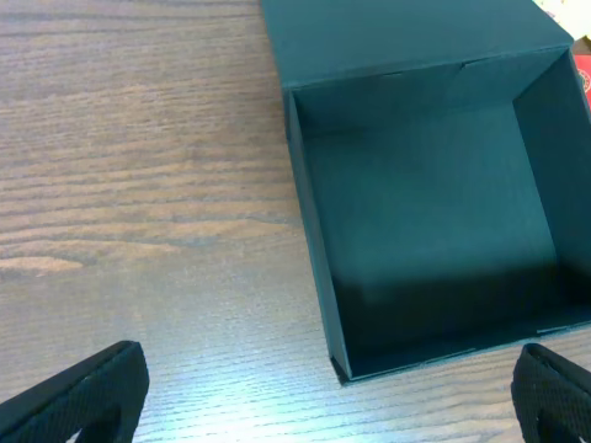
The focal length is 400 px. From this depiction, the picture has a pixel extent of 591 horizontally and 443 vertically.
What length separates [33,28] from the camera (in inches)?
13.75

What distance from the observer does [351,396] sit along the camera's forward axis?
295 mm

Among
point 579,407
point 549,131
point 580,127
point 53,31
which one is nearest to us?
point 579,407

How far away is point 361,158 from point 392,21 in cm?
10.2

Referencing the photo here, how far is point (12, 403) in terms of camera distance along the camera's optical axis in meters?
0.068

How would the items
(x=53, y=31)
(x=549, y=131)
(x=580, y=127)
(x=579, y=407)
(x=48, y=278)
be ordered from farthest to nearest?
(x=53, y=31) > (x=48, y=278) > (x=549, y=131) > (x=580, y=127) > (x=579, y=407)

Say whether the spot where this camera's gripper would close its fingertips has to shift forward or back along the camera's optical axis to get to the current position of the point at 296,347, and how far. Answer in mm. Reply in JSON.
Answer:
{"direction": "forward", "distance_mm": 207}

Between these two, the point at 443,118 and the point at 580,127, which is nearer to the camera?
the point at 580,127

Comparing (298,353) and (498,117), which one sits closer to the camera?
(298,353)

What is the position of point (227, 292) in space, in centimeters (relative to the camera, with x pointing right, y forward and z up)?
(-5.1, 30.9, -5.4)

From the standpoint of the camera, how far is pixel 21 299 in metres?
0.310

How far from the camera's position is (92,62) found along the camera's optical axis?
1.127ft

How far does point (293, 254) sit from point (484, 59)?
0.634 feet

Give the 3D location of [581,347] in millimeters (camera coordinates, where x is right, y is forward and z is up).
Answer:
(227, 297, -100)

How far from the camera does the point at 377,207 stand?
12.46 inches

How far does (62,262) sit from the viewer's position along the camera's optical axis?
315 millimetres

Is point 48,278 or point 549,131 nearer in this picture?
point 549,131

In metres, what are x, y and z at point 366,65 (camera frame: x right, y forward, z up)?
(0.046, 0.257, 0.101)

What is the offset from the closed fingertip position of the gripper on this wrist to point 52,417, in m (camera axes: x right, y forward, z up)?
(-0.047, -0.026, 0.001)

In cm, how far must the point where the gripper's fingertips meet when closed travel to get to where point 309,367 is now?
21.8

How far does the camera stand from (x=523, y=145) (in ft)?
1.060

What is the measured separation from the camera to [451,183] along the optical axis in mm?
319

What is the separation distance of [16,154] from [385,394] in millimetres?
342

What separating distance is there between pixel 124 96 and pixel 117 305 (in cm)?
16.8

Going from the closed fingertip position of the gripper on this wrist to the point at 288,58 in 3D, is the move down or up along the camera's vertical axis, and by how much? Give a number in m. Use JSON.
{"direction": "up", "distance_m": 0.141}

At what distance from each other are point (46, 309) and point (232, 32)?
0.869ft

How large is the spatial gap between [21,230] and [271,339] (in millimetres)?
208
